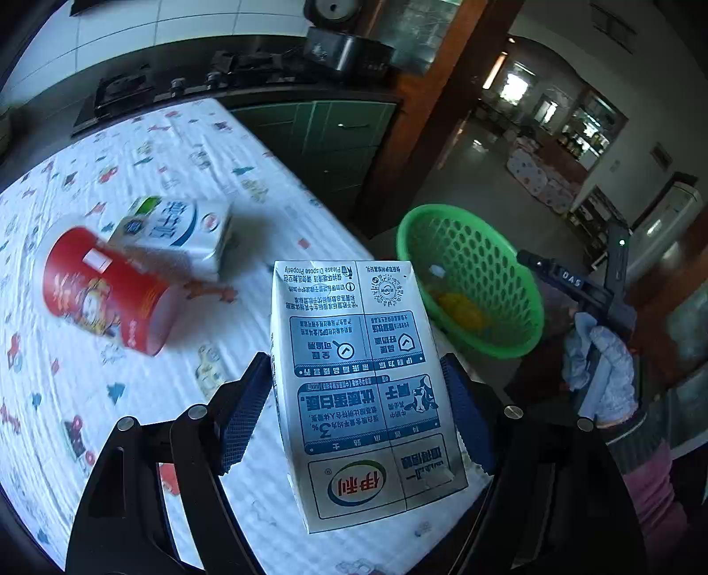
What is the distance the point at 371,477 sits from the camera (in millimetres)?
77

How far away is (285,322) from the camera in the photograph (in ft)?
0.33

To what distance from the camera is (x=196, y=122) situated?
1.180ft

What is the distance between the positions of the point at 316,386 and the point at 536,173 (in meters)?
3.91

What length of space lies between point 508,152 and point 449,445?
4.85 metres

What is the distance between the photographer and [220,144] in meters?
0.33

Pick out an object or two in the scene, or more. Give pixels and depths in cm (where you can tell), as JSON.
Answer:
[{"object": "red cup", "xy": [102, 291]}, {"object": "yellow packet", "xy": [460, 307], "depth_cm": 46.7}, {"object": "basket", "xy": [468, 247], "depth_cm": 48.0}]

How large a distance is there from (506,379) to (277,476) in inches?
58.49

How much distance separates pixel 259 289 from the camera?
22.7 centimetres

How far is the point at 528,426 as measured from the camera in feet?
0.21

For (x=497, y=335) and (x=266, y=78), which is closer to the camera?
(x=497, y=335)

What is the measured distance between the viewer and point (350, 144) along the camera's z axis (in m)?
0.94

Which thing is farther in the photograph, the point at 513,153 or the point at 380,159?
the point at 513,153

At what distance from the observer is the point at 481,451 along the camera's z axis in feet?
0.22

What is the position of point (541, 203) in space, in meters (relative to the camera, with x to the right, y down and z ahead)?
(2.503, -1.107, 2.956)

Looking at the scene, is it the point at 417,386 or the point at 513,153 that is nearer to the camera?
the point at 417,386

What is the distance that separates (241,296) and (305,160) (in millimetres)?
790

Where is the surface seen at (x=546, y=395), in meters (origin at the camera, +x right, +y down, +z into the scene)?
(0.890, 0.517, 0.978)
